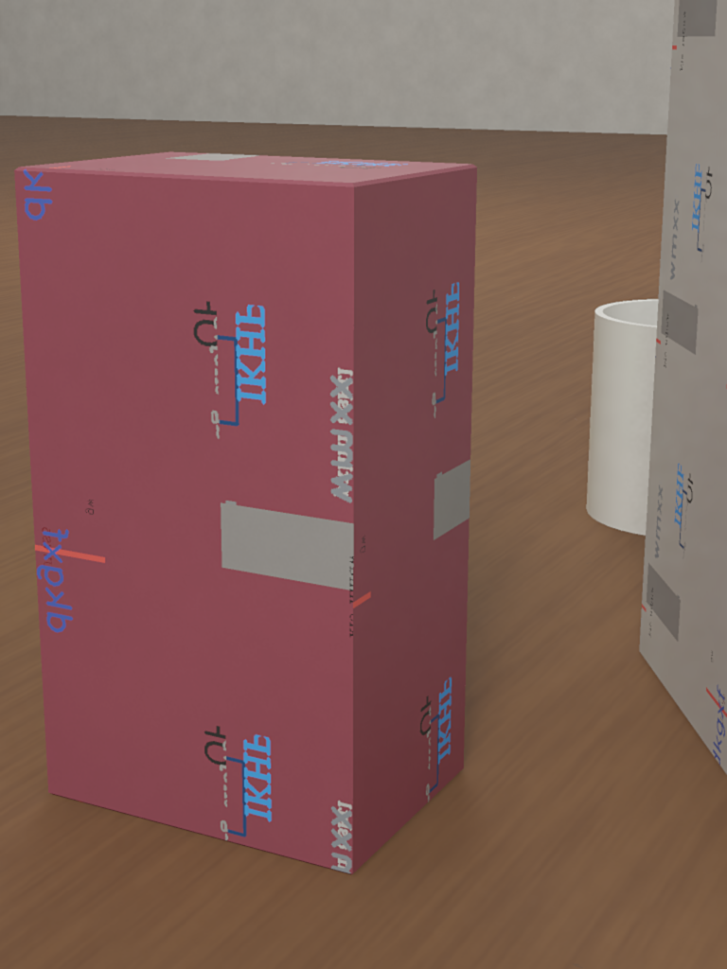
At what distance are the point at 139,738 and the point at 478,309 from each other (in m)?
0.833

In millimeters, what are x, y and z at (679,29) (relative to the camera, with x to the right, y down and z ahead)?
(92, -133, 462)

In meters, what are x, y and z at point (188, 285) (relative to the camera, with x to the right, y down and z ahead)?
(-0.040, -0.046, 0.362)

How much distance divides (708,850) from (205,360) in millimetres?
174

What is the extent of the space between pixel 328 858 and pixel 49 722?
8.6cm

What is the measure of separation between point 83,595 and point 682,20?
0.239 m

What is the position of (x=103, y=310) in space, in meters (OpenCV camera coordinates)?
(-0.062, -0.041, 0.375)

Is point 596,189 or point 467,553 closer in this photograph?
point 467,553

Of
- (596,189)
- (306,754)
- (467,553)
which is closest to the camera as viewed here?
(306,754)

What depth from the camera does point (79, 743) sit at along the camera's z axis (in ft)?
1.350

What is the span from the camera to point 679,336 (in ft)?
1.537

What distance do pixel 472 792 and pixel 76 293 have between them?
0.552 feet

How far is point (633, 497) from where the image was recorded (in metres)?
0.646

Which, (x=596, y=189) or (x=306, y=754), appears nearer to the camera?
(x=306, y=754)

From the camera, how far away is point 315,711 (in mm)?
373

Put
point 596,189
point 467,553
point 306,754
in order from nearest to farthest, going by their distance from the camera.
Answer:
point 306,754 < point 467,553 < point 596,189

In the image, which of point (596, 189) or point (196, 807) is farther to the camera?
point (596, 189)

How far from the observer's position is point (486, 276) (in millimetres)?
1369

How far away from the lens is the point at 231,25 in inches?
158.96

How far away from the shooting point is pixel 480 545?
0.633 metres

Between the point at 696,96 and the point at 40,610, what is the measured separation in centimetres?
23.1

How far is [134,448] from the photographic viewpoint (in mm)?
380

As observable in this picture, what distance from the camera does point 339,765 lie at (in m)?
0.374
